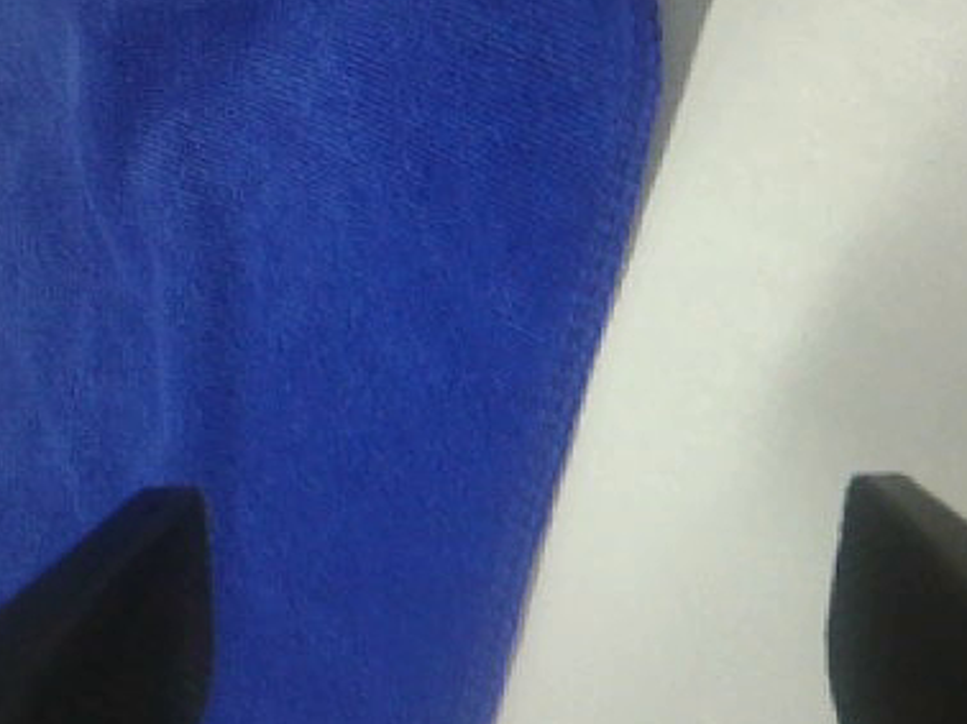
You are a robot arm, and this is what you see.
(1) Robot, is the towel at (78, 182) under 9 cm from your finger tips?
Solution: no
